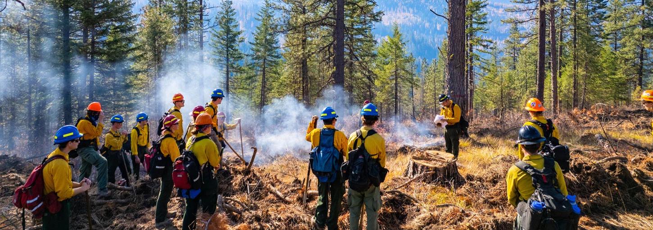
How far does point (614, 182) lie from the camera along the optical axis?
5.03m

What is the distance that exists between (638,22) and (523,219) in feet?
104

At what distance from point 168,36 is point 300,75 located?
33.6 feet

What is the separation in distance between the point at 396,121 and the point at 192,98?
17.1 metres

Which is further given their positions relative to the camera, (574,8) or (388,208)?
(574,8)

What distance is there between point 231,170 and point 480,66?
2260 cm

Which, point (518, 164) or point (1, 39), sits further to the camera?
point (1, 39)

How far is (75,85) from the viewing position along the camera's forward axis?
16.6m

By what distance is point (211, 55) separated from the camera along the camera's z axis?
3247cm

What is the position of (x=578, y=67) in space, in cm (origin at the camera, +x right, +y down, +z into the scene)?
(2072, -387, 2450)

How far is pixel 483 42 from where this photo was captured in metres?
22.2

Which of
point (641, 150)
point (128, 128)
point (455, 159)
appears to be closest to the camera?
point (455, 159)

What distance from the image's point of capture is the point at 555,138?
4.40 meters

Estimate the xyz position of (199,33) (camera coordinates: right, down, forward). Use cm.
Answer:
(-1070, -686, 2516)

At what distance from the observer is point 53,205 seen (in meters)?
3.43

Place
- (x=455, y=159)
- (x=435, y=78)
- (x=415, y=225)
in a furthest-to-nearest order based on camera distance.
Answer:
(x=435, y=78), (x=455, y=159), (x=415, y=225)

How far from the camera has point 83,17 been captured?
1542 cm

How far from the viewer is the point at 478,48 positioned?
24.9 m

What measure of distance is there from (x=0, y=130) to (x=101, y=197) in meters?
27.0

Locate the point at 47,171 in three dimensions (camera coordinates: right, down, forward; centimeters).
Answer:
(-316, 64, 337)

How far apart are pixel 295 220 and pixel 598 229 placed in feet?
14.0

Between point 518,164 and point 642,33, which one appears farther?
point 642,33

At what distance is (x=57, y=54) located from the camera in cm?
1541
